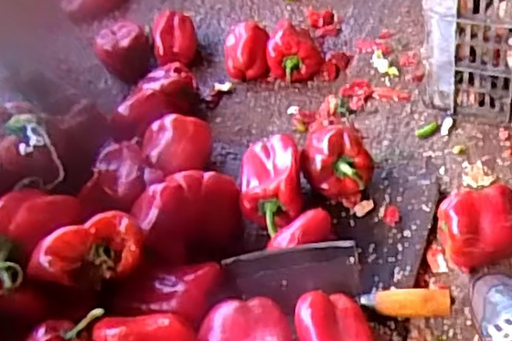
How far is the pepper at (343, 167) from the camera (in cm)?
86.1
